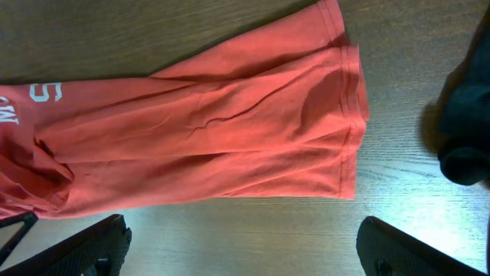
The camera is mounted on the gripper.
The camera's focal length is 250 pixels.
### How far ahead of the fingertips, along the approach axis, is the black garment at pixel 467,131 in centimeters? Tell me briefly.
13.3 centimetres.

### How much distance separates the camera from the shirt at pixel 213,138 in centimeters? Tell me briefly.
Approximately 26.6 centimetres.

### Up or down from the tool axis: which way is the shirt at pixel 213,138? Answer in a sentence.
Shift down.

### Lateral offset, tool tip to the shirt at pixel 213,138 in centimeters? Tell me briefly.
About 3.2 centimetres left, I think.

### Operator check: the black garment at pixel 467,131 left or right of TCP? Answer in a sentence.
That's right.

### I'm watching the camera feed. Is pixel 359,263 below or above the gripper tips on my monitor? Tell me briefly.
In the photo, pixel 359,263 is below the gripper tips.

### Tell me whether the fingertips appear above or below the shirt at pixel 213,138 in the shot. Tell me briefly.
The fingertips appear below the shirt at pixel 213,138 in the shot.

